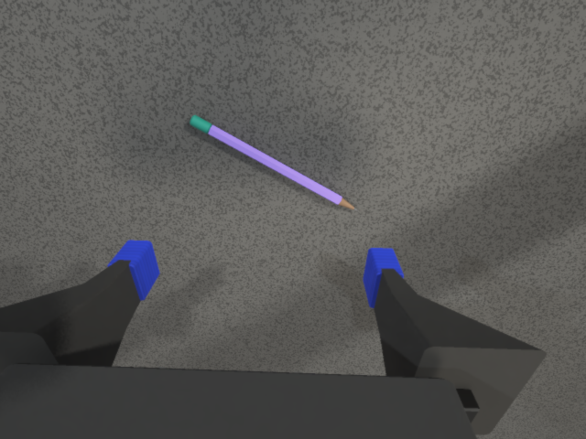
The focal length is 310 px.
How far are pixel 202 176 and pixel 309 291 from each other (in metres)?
0.138

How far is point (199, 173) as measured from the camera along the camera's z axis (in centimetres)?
22.4

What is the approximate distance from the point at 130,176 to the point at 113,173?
1.2 centimetres

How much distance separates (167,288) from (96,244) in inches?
2.78

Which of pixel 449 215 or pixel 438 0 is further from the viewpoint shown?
pixel 449 215

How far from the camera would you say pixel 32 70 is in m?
0.192

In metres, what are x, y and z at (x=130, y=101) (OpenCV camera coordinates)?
(-0.104, -0.076, 0.198)

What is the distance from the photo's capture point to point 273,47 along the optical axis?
0.178m

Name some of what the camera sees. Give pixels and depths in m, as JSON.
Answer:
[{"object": "pencil", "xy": [267, 161], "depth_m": 0.209}]

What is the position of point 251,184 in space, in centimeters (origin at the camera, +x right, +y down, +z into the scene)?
(-3.0, -2.6, 22.6)

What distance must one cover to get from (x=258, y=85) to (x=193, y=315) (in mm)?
228

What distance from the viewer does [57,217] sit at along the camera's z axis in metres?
0.252

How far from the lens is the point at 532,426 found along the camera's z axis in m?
0.390

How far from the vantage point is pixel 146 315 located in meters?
0.313

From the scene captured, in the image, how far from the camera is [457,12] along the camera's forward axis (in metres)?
0.164

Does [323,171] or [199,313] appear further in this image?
[199,313]

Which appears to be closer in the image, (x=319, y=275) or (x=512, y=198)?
(x=512, y=198)

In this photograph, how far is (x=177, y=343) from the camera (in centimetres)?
33.5
